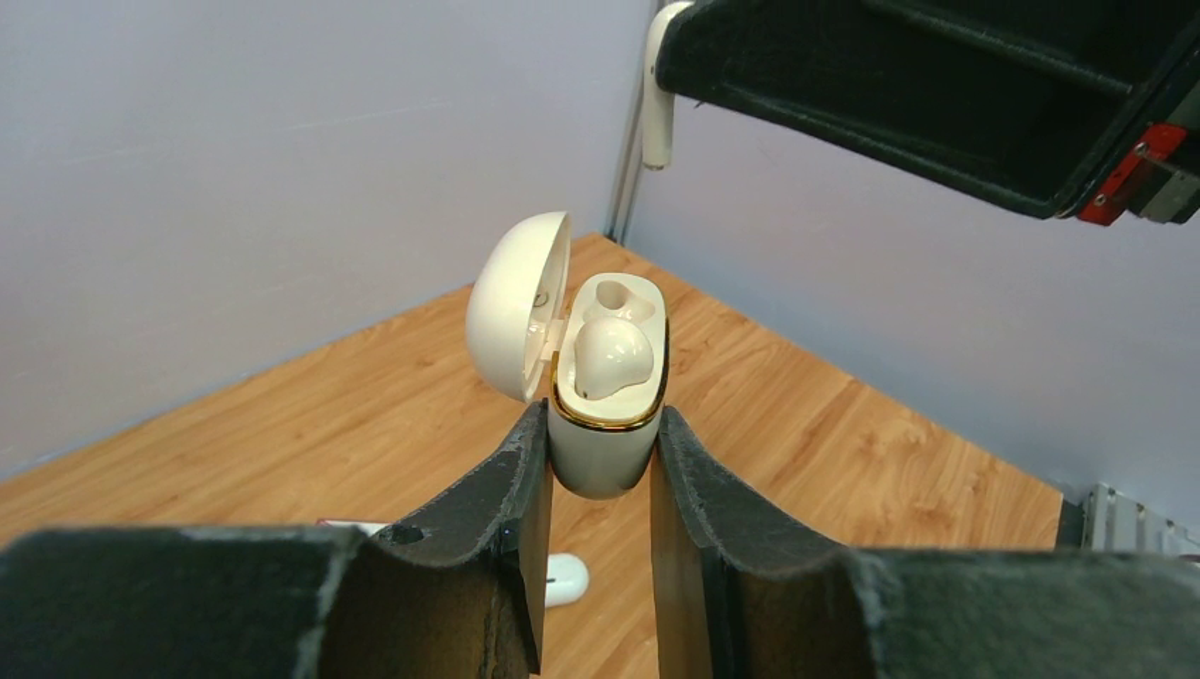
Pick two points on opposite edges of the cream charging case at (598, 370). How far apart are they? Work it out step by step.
Physical size ≈ 4.9 cm
Endpoints: (500, 240), (653, 442)
Size in the image = √((653 - 500)² + (442 - 240)²) = 253 px
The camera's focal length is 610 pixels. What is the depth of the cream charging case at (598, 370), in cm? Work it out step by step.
Distance = focal length · physical size / size in the image = 610 · 4.9 / 253 = 11.8 cm
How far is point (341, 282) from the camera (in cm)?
63.6
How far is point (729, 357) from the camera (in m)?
0.778
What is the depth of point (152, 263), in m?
0.480
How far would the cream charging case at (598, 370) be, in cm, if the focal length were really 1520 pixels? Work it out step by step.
Distance = focal length · physical size / size in the image = 1520 · 4.9 / 253 = 29.4 cm
